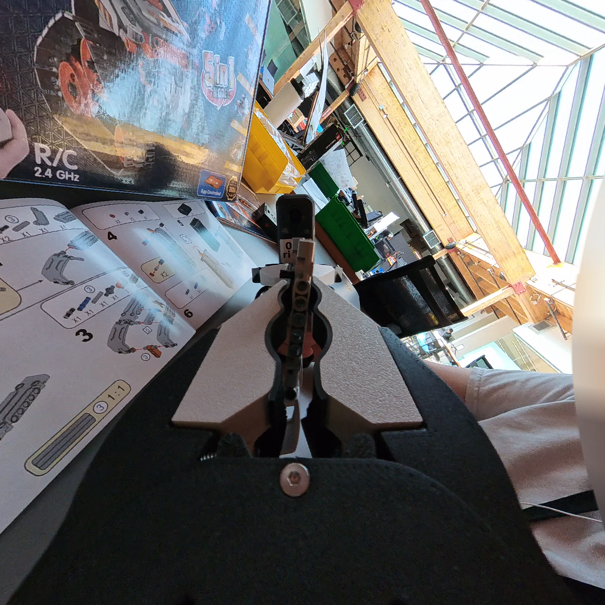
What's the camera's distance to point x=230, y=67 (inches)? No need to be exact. Somewhere near 10in.
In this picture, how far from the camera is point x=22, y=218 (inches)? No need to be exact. It's 6in away.
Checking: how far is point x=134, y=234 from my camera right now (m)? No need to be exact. Point x=134, y=234 sits about 0.21m away.
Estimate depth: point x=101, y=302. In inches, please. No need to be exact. Estimated at 6in.
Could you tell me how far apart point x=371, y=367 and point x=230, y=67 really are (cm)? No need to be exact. Close to 32cm.
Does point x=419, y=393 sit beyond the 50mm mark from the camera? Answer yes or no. Yes.
